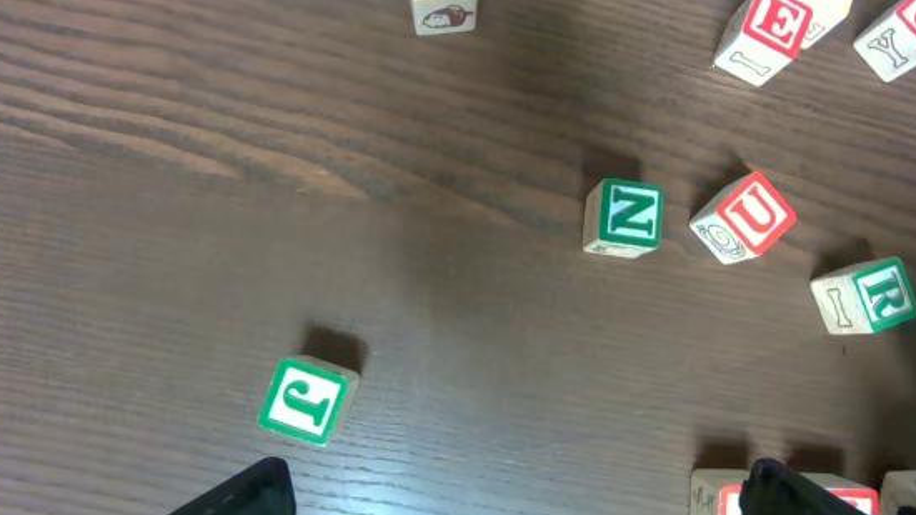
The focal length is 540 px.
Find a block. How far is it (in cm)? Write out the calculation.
Location: (312, 389)
Edge pixels: (270, 387), (346, 412)
Apparent size = sqrt((346 - 270)**2 + (412 - 387)**2) = 80 px
Real size ~ 3.2 cm
Depth = focal length * real size / apparent size = 540 * 3.2 / 80 = 21.6 cm
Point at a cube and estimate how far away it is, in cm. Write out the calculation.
Location: (627, 204)
Edge pixels: (585, 215), (661, 222)
Apparent size = sqrt((661 - 585)**2 + (222 - 215)**2) = 76 px
Real size ~ 3.5 cm
Depth = focal length * real size / apparent size = 540 * 3.5 / 76 = 24.9 cm
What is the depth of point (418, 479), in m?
0.255
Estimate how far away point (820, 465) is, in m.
0.278
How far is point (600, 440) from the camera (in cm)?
26.6
